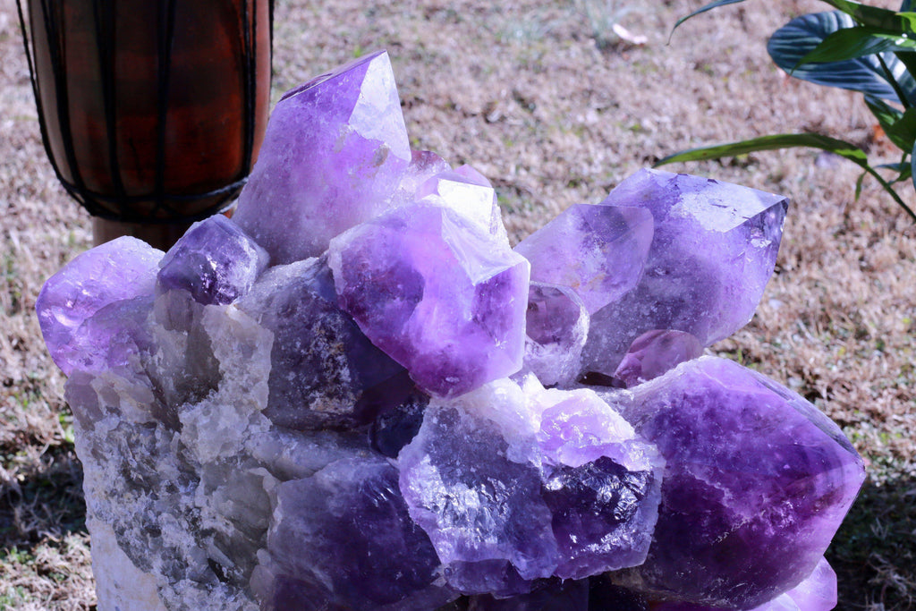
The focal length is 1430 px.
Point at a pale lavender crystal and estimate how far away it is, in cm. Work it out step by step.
Pixel: (530, 487)
Opposite edges: (401, 475), (658, 496)
Size in the image = √((658 - 401)² + (496 - 475)²) = 258 px
Actual size ≈ 19.0 cm
Distance = focal length × actual size / size in the image = 1430 × 19.0 / 258 = 105.3 cm
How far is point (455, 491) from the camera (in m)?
1.038
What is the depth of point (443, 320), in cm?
103.8
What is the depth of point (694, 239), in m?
1.199
